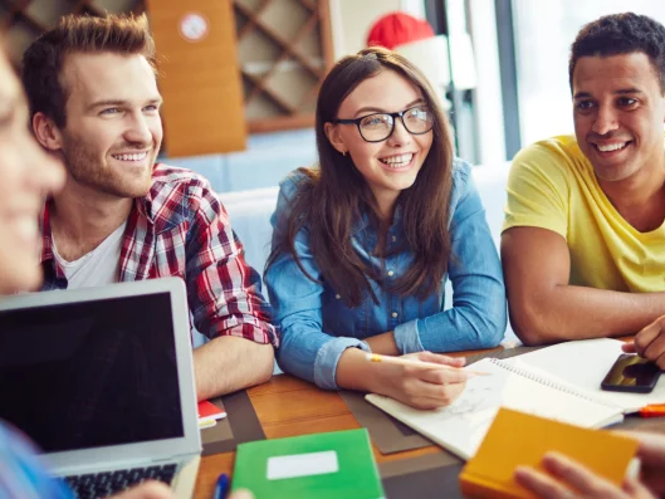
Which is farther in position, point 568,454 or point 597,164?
point 597,164

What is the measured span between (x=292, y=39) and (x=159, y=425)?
135 inches

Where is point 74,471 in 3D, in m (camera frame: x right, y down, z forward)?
(-0.25, 0.22, 0.75)

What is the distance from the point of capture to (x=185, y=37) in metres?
3.62

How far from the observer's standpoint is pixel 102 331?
2.48ft

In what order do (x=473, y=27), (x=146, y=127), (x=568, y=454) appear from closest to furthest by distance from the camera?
1. (x=568, y=454)
2. (x=146, y=127)
3. (x=473, y=27)

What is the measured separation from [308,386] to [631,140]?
668mm

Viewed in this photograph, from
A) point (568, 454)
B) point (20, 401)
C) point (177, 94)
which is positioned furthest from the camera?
point (177, 94)

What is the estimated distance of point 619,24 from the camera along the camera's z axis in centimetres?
118

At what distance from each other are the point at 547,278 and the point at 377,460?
1.69 ft

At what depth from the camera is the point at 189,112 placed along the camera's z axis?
364 cm

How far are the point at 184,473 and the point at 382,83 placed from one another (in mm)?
679

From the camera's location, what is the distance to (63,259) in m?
1.14

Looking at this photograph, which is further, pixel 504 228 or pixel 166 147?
pixel 166 147

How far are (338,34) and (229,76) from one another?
64cm

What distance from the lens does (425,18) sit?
3.37m

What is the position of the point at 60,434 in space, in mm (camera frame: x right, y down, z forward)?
(-272, 185, 758)

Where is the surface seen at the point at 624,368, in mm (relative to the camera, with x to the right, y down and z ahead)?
(345, 141, 865)

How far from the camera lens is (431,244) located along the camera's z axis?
3.85ft

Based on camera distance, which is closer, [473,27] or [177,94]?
[473,27]

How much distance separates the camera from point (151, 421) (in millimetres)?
757

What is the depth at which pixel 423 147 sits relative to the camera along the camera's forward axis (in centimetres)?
119

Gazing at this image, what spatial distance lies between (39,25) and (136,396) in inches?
138
